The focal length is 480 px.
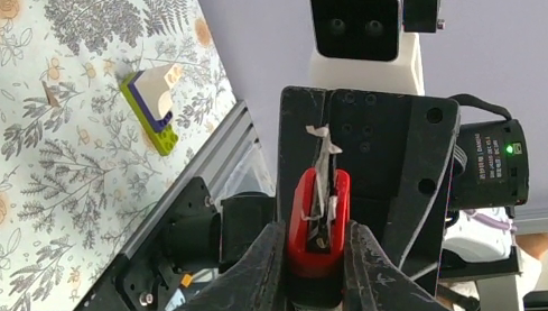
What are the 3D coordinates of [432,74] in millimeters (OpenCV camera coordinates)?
(237, -121, 704)

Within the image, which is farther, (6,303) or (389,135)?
(6,303)

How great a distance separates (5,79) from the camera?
1.356 feet

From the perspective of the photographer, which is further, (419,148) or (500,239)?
(500,239)

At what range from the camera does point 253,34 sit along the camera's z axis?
29.85 inches

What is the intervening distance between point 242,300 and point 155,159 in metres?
0.509

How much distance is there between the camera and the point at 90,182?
0.479m

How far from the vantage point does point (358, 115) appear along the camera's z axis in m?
0.229

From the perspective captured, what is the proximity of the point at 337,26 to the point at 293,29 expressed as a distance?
520mm

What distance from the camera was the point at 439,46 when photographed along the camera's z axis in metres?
0.680

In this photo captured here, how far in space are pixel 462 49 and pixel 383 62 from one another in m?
0.497

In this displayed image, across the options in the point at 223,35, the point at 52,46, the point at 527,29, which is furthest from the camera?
the point at 223,35

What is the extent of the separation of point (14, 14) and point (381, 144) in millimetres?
358

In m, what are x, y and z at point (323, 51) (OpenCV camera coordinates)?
(0.026, -0.053, 0.246)

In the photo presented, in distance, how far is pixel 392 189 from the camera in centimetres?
22.1

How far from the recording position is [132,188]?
0.533 meters

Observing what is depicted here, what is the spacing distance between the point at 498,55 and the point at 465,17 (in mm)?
74

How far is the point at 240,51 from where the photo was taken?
77.9 cm

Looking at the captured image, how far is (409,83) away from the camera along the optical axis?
0.239 metres

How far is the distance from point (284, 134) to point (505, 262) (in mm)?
405

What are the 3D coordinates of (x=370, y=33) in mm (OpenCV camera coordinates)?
(47, -59, 230)

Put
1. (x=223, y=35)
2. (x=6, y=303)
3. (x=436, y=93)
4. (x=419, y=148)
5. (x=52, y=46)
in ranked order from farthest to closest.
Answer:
(x=223, y=35), (x=436, y=93), (x=52, y=46), (x=6, y=303), (x=419, y=148)

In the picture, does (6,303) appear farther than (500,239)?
No
